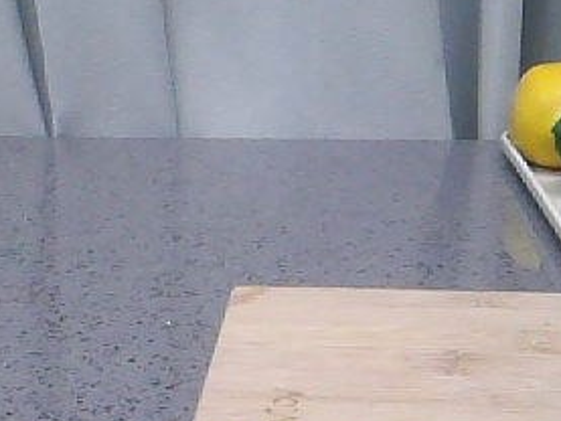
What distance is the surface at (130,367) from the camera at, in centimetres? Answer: 35.5 centimetres.
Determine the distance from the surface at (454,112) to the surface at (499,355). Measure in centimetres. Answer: 39.0 centimetres.
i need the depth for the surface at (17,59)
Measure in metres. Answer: 0.676 metres.
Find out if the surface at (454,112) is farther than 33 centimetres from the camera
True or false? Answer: True.
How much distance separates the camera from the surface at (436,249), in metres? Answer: 0.474 metres.
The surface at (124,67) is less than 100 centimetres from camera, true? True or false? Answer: True.
